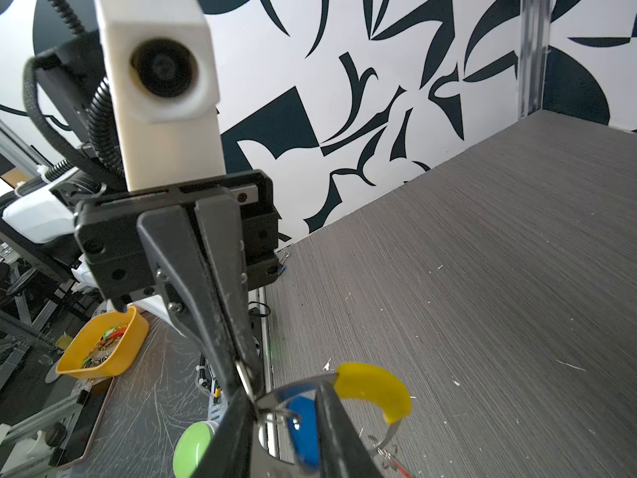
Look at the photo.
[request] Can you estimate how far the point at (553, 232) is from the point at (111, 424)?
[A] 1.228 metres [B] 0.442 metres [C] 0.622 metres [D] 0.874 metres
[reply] [D]
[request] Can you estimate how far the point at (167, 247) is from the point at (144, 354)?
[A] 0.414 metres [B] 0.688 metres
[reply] [B]
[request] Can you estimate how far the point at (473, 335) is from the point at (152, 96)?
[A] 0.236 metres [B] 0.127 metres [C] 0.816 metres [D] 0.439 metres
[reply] [D]
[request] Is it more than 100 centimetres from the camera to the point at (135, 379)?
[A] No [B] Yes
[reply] [A]
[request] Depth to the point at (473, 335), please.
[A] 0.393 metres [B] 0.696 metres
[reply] [A]
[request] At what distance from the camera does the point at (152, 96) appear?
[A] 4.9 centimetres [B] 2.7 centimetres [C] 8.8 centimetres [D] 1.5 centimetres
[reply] [C]
